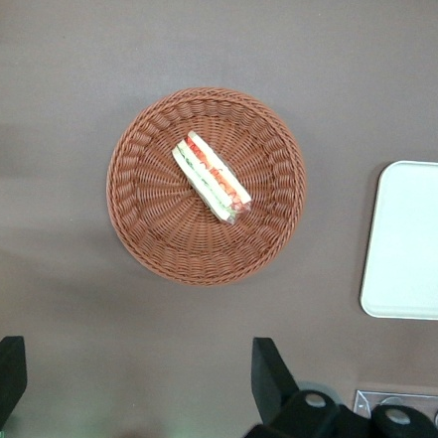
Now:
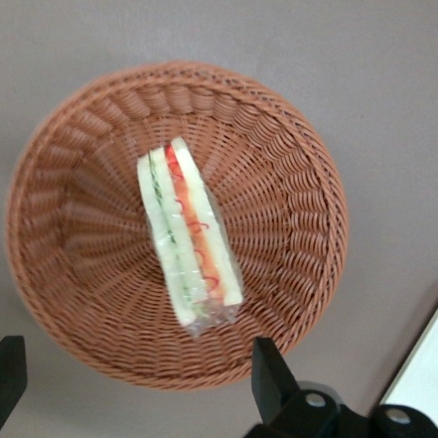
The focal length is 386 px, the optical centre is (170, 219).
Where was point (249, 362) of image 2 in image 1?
[271, 248]
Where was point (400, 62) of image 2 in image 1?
[301, 52]
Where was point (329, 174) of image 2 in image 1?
[279, 124]
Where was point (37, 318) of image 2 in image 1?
[140, 260]
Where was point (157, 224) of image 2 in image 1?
[194, 178]
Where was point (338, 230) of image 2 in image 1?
[295, 154]
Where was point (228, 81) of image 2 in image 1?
[209, 93]
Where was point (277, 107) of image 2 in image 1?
[239, 98]
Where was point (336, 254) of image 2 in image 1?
[298, 168]
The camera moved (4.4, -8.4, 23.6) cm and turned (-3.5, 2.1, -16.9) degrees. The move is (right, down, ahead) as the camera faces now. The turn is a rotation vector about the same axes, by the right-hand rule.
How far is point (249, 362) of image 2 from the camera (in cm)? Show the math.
Match in image 1: (271, 248)
Lens distortion: small
Without the rotation = (271, 248) rotated by (3.5, -2.1, 16.9) degrees = (247, 250)
Disparity in y = 250 - 362 = -112 px
Pixels from centre = 250 - 219 = 31 px
Depth = (focal length × move down - pixels from centre × move ahead) / disparity = (386 × (-8.4) - 31 × 23.6) / (-112) = (-3242.4 - 731.6) / (-112) = -3974 / (-112) = 35.5 cm
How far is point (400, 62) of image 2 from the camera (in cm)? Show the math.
Match in image 1: (301, 52)
Lens distortion: small
Without the rotation = (301, 52) rotated by (3.5, -2.1, 16.9) degrees = (335, 71)
Disparity in x = 335 - 400 = -65 px
Pixels from centre = 335 - 170 = 165 px
Depth = (focal length × move right - pixels from centre × move ahead) / disparity = (386 × 4.4 - 165 × 23.6) / (-65) = (1698.4 - 3894) / (-65) = -2195.6 / (-65) = 33.8 cm
